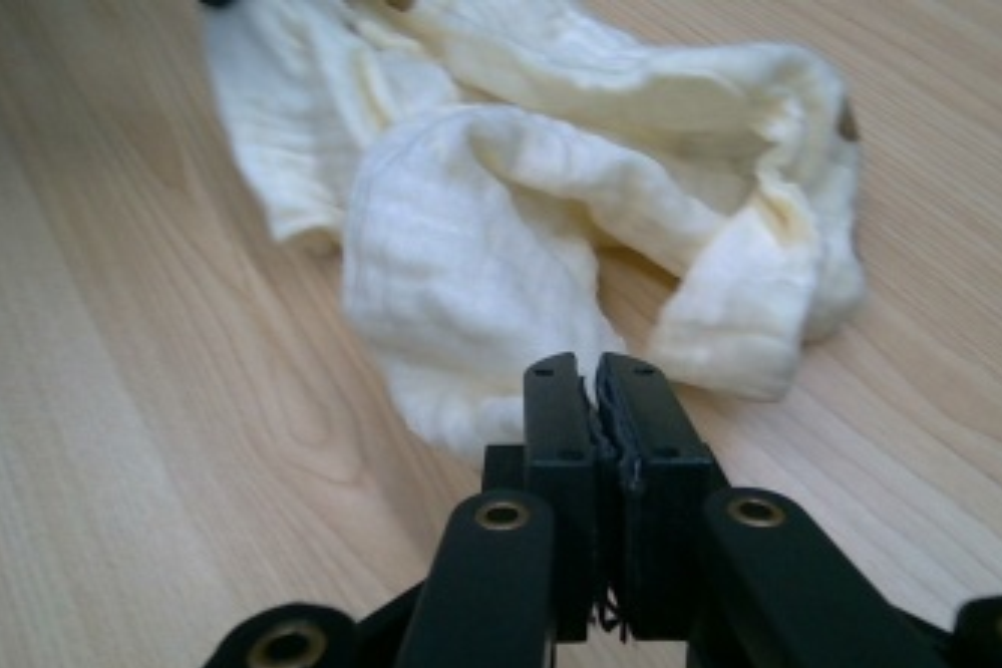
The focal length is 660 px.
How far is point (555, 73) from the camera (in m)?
0.180
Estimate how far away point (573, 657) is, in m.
0.135
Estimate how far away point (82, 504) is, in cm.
15.4
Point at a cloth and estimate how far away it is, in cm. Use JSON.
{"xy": [497, 227], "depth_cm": 13.4}
